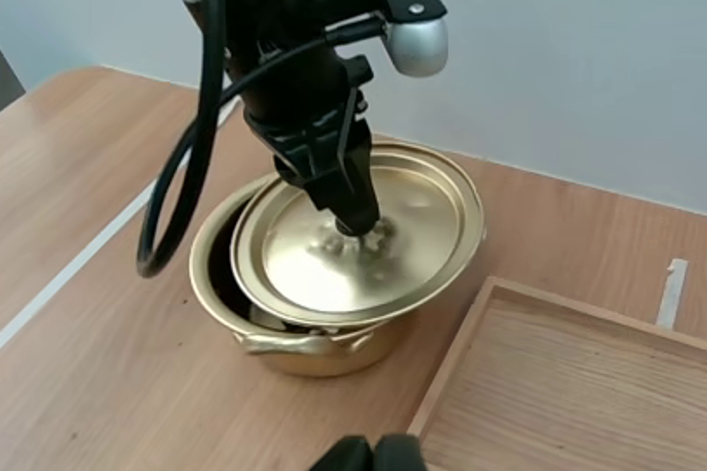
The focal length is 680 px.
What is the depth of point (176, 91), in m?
0.70
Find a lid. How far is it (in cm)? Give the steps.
Pixel: (311, 275)
Edge pixels: (239, 281), (477, 198)
Span in the image = sqrt((477 - 239)**2 + (281 - 198)**2) = 252 px
Physical span ~ 16.5 cm
Distance from the camera = focal length * physical span / span in the image = 680 * 16.5 / 252 = 44.5 cm
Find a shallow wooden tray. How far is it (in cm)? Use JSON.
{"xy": [688, 463], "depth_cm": 41.4}
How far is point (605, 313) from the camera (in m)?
0.47
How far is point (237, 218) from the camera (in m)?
0.48
